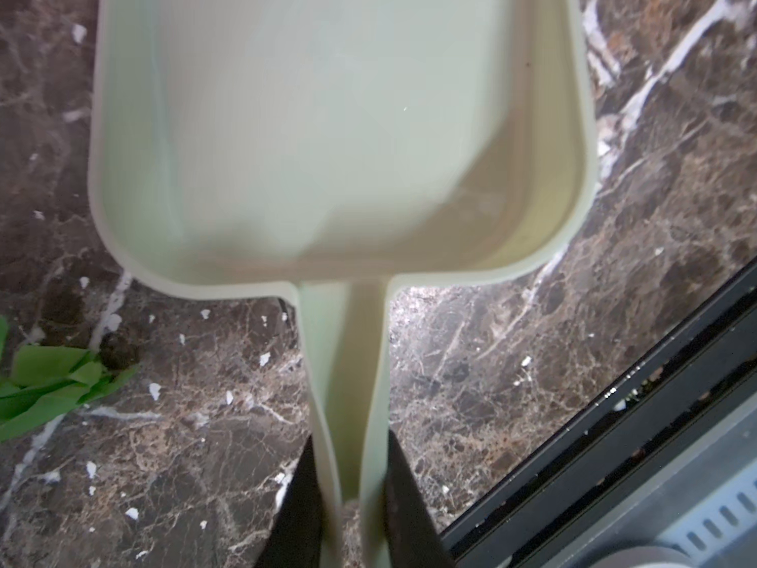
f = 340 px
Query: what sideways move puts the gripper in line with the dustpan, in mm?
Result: Seen from the wrist camera, the dustpan is offset from the fingertips by 18 millimetres right.
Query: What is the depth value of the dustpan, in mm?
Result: Relative to the camera, the dustpan sits at a depth of 107 millimetres.
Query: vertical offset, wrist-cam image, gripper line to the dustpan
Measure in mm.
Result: The TCP, moving up or down in the tool frame to center on the dustpan, needs to go 79 millimetres up.
